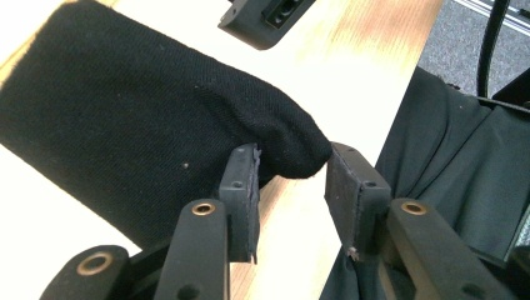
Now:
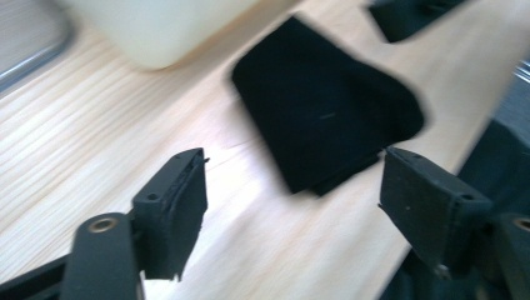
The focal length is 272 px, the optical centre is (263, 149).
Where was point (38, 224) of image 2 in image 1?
out of view
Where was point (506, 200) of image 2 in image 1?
[444, 165]
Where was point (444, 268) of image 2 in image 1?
on the gripper
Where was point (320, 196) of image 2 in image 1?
hidden
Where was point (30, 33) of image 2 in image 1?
out of view
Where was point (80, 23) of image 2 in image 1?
out of view
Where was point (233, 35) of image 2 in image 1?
hidden
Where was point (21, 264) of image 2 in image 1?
out of view
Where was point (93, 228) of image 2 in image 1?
on the gripper
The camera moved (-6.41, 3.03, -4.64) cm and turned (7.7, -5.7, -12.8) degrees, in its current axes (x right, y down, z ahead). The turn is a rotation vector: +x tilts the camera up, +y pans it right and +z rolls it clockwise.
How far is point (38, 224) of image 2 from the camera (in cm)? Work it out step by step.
In image 1: out of view, so can't triangulate
Depth by eye ≈ 15.7 cm
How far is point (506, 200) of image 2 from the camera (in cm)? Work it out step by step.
In image 1: (444, 165)
Lens distortion: small
With the camera's turn undone = (444, 165) rotated by (-7.7, 5.7, 12.8) degrees = (478, 252)
Disparity in y = 252 - 200 = 52 px
Pixels from centre = 252 - 149 = 103 px
Depth = (focal length · move down - pixels from centre · move ahead) / disparity = (272 · 3.03 - 103 · (-4.64)) / 52 = (824.16 - (-477.92)) / 52 = 1302.08 / 52 = 25.0 cm
